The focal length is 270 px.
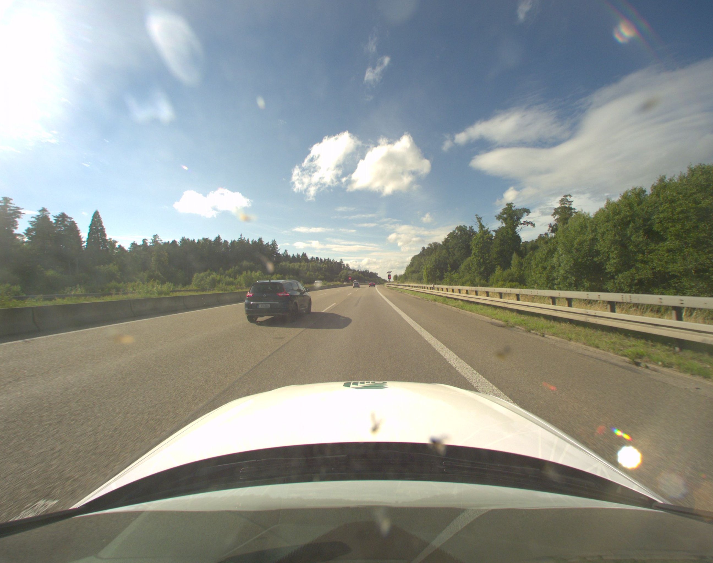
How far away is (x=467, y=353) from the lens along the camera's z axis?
5515 mm

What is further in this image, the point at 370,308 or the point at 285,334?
the point at 370,308

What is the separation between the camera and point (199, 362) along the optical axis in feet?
16.8

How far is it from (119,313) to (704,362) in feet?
58.0

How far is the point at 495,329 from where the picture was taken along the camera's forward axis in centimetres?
840

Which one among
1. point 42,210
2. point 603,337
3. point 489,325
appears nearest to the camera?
point 603,337

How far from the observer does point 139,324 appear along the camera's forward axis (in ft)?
33.3

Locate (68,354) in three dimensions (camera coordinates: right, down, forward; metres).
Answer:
(-6.43, 1.61, 5.85)

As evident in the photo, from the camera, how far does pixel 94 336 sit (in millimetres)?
7799

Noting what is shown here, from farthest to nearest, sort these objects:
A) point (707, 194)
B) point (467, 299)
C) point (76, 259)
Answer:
1. point (76, 259)
2. point (707, 194)
3. point (467, 299)

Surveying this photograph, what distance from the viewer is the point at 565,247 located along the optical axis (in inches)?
972

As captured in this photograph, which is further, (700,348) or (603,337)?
(603,337)

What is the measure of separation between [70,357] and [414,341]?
7489 millimetres

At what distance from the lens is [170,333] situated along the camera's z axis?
829 cm

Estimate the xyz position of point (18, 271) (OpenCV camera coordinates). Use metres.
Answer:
(-71.88, -1.83, 55.96)

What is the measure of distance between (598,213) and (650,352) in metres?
30.0

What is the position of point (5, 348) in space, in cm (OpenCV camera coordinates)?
(-873, 165, 654)

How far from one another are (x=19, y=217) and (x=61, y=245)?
1131 centimetres

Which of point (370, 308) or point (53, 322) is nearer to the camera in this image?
point (53, 322)

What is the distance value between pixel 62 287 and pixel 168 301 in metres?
67.7

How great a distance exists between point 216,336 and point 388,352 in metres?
5.23

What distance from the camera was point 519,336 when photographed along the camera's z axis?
725 cm

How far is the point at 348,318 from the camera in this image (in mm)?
11197
